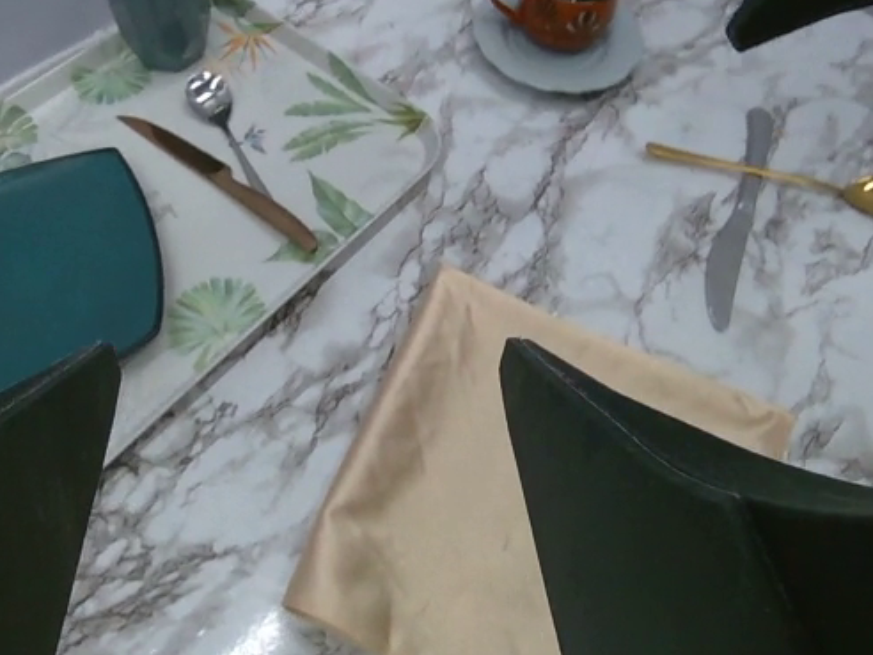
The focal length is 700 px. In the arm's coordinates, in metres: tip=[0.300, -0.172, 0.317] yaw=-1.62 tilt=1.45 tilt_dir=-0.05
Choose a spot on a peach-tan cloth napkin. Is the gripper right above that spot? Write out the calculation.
Peach-tan cloth napkin: at (419, 567)
Spot straight below the gripper: (328, 581)
Error right in the picture ≈ 0.054 m
Error up in the picture ≈ 0.008 m
Picture right, in the arm's axes = (cos(yaw), sin(yaw)) = (cos(-1.62), sin(-1.62)) = (-0.049, -0.999)
Picture up, in the arm's axes = (-sin(yaw), cos(yaw)) = (0.999, -0.049)
Move = error right * picture right + error up * picture up = 0.054 * (-0.049, -0.999) + 0.008 * (0.999, -0.049) = (0.005, -0.054) m
Target = tip + move = (0.300, -0.172) + (0.005, -0.054) = (0.305, -0.226) m
Length of the move = sqrt(0.005^2 + (-0.054)^2) = 0.054 m
Lined up (within 0.02 m)? 0.054 >= 0.02, so no
